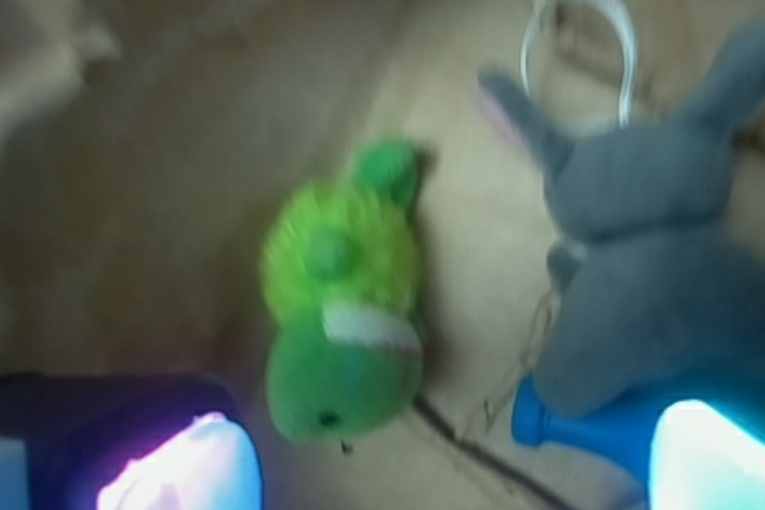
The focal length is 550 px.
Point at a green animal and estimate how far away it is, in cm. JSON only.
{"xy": [339, 264], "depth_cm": 12.4}
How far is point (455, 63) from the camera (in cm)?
16.4
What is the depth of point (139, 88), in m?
0.120
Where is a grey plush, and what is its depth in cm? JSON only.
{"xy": [666, 297], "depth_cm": 10.5}
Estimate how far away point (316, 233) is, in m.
0.127
